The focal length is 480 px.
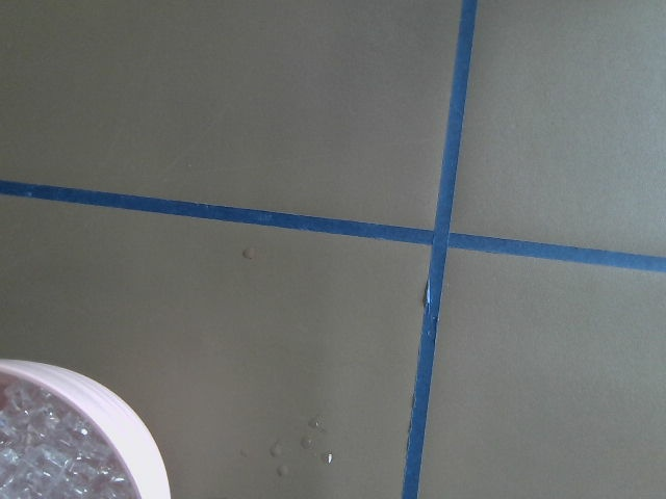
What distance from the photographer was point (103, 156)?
338 millimetres

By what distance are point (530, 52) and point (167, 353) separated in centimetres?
32.4

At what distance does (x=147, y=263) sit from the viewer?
335 mm

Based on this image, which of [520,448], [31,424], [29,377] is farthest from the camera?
[520,448]

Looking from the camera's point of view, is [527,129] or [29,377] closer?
[29,377]

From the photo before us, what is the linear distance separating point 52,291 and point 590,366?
373 mm

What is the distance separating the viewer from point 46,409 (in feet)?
0.970

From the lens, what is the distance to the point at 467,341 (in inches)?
12.79

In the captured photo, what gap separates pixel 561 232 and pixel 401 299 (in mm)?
117

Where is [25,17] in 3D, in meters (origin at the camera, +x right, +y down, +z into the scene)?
(-0.221, -0.166, 0.343)

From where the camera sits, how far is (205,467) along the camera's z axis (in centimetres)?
33.0

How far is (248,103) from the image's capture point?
335 mm

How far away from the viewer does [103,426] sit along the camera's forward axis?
24.0cm

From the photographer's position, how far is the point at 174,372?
0.333 meters

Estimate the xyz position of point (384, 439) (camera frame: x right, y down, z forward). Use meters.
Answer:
(0.034, 0.130, 0.326)

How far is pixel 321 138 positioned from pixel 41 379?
0.218 meters

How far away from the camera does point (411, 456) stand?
32.5 cm

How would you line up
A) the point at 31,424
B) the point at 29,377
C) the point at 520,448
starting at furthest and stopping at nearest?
the point at 520,448
the point at 31,424
the point at 29,377

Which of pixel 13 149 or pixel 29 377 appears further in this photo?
pixel 13 149

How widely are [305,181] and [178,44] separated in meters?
0.132

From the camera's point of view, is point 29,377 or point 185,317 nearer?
point 29,377

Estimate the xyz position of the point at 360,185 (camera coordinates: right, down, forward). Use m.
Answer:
(0.018, -0.043, 0.330)

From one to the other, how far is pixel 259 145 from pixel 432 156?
0.391ft
